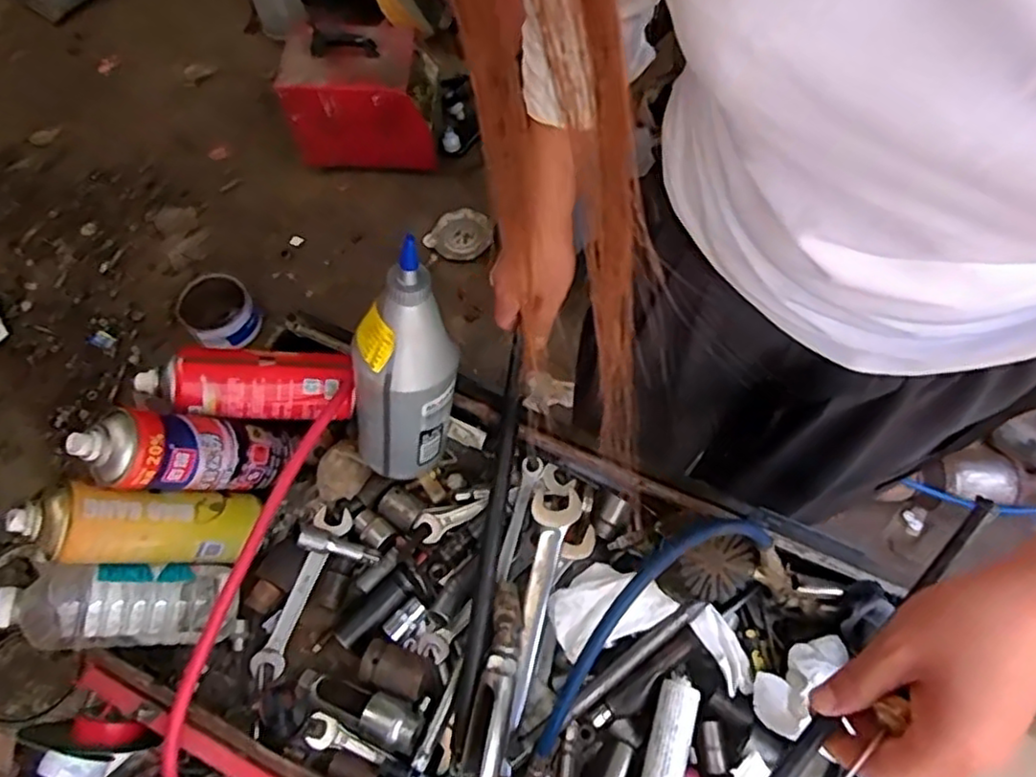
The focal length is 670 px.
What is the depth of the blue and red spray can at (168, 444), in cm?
57.8
